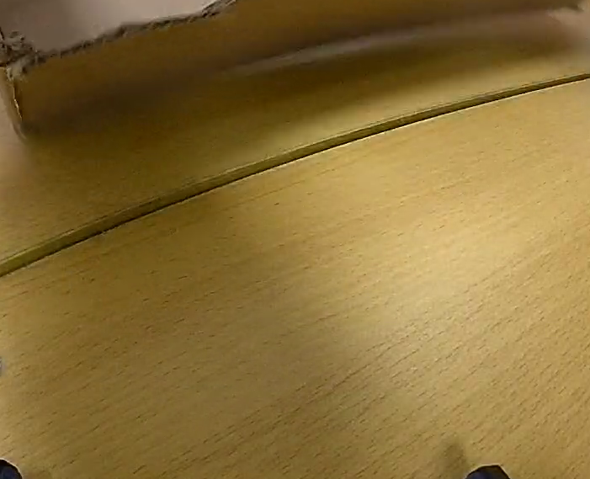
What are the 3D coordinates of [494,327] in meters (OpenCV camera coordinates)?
(0.066, 0.027, 0.159)

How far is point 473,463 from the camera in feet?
0.41

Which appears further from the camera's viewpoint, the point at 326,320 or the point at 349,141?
the point at 349,141

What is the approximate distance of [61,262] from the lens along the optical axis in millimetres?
161

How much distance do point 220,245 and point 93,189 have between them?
0.05 metres

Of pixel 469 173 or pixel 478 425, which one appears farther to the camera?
pixel 469 173

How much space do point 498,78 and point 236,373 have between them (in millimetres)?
234

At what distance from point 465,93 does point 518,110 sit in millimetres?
31

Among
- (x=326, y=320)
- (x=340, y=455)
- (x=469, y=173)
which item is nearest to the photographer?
(x=340, y=455)

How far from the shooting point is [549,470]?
0.412 feet

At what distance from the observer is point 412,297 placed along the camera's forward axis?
0.537ft

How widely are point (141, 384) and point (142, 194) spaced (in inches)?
2.89

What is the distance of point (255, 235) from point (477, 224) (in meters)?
0.09

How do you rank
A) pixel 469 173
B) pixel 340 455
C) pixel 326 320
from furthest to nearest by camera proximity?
1. pixel 469 173
2. pixel 326 320
3. pixel 340 455

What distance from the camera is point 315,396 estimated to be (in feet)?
0.45

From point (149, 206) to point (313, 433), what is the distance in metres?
0.10

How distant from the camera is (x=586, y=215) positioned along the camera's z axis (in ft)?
0.67

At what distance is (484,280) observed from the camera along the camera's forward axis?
6.77 inches

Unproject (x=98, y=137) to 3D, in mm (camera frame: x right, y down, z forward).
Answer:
(-79, -44, 200)

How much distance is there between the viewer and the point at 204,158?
197 mm

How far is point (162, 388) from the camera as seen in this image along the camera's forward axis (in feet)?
0.44

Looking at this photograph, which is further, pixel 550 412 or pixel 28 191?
pixel 28 191

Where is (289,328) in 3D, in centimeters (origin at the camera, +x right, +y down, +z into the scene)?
(-0.2, 2.6, 15.2)
